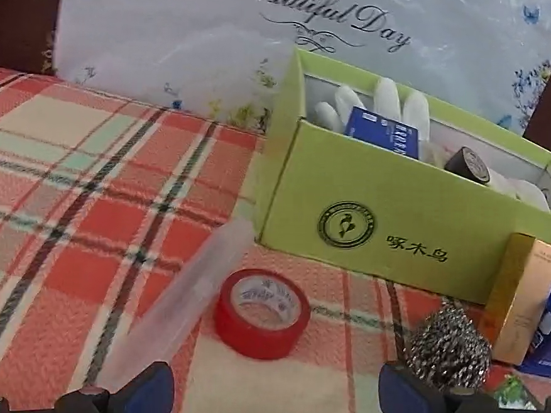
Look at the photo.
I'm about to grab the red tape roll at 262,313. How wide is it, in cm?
4.5 centimetres wide.
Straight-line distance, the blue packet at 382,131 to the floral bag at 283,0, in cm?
My estimate is 15.8 centimetres.
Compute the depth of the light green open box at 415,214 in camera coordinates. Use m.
It's roughly 0.272 metres from the lens.
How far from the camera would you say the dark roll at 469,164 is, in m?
0.314 metres or so.
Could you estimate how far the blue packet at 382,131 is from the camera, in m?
About 0.333 metres.
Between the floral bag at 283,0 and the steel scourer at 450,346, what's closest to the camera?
The steel scourer is closer to the camera.
